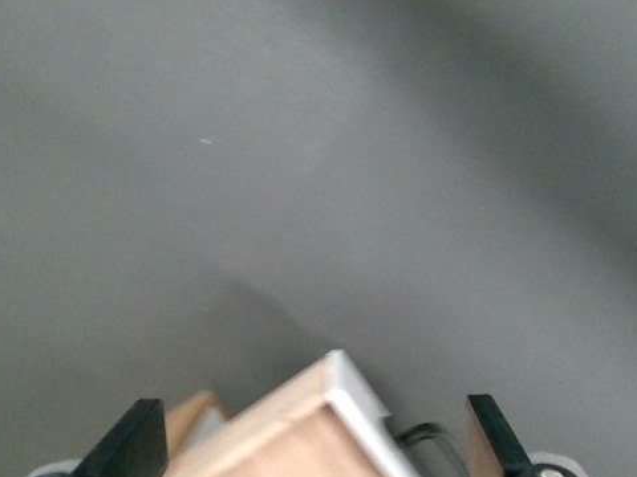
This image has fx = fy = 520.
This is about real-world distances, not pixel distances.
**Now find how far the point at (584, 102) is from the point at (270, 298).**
0.361 metres.

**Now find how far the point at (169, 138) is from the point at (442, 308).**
0.318 metres.

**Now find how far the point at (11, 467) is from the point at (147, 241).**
0.298 metres.

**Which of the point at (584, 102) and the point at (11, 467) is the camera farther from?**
The point at (11, 467).

